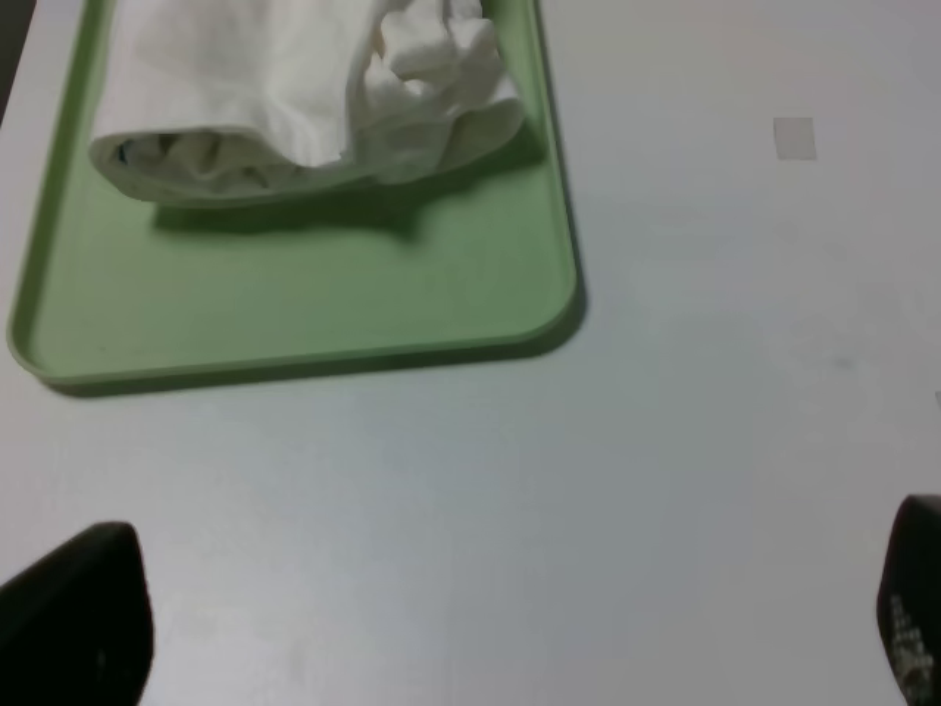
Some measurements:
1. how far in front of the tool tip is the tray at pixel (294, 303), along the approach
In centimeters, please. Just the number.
29.3
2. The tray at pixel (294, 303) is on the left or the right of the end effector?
left
